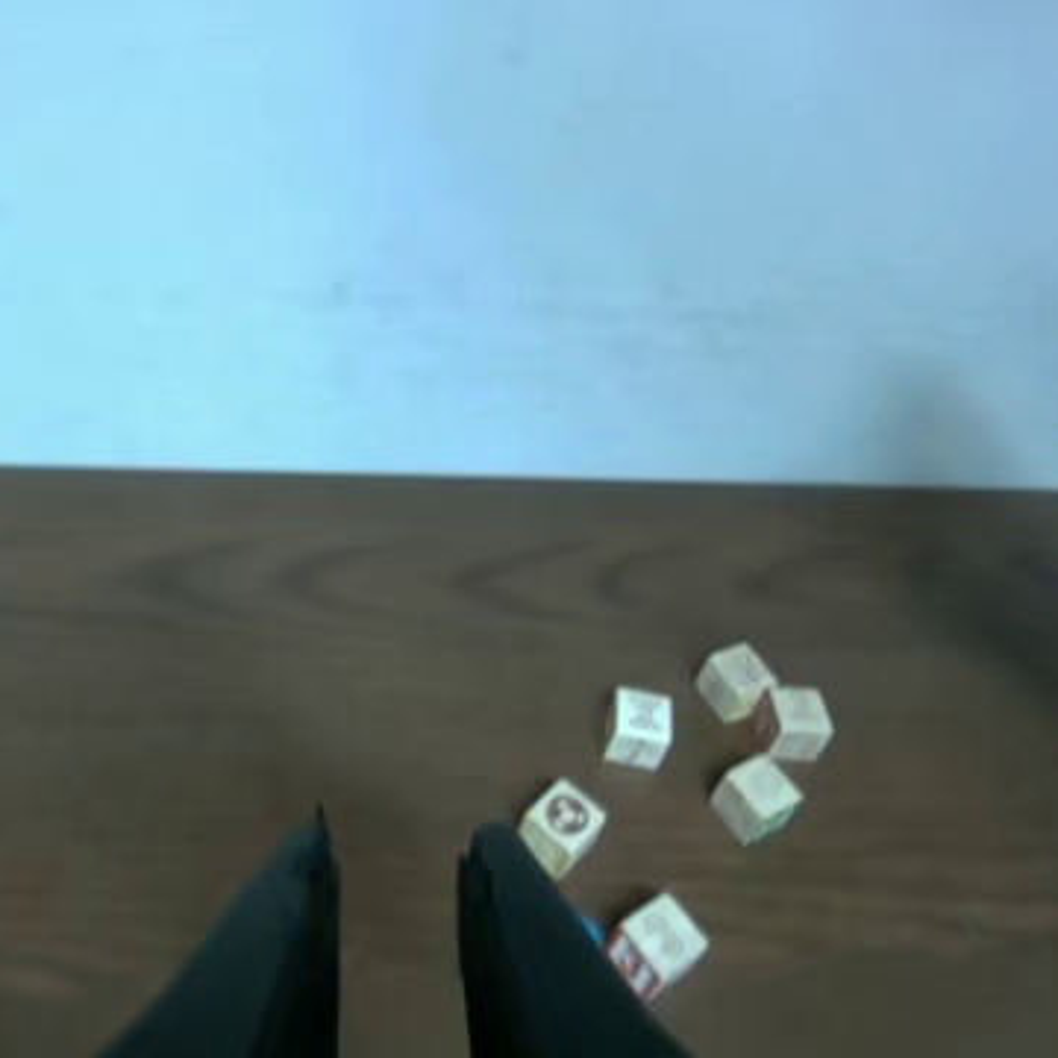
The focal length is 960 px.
<question>To shove the block at (756, 794) toward the middle of the image, which side of it do you press on, left or right?</question>
<answer>Right</answer>
<question>Drag the block at (756, 794) horizontally toward the nearest side edge of the frame. Which of its sides is at the back, right or left?</question>
<answer>Left</answer>
